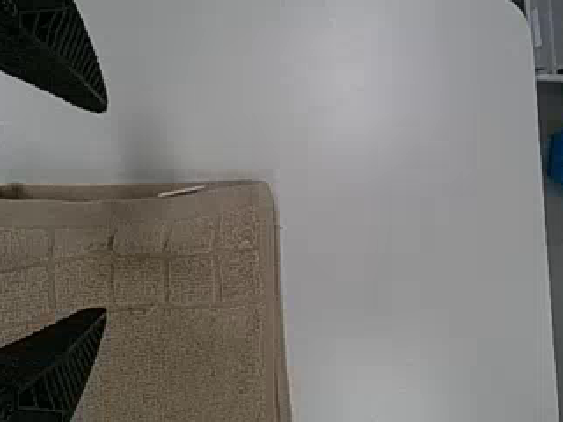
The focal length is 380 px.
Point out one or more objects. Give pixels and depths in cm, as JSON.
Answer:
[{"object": "pale label", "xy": [182, 190], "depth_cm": 22.9}]

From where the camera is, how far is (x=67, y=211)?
203mm

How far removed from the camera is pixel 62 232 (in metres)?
0.20

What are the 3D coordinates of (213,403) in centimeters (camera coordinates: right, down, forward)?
(-4.2, 12.0, 23.4)

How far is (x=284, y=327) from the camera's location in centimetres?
25.5

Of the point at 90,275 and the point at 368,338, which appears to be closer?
the point at 90,275

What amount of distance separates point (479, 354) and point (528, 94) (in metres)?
0.24

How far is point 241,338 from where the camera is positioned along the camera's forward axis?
0.24 m

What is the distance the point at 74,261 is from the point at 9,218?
40mm

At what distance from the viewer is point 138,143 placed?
0.22 metres

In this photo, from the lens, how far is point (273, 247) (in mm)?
251

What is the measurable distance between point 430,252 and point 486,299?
2.91 inches

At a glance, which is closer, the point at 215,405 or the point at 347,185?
the point at 215,405

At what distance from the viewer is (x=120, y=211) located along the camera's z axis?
0.697 feet

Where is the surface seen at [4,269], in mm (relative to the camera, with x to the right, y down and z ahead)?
(-146, 31, 191)

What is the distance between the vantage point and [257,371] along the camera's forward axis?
244mm

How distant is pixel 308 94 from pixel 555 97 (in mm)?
1813

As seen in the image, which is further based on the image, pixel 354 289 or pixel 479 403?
pixel 479 403
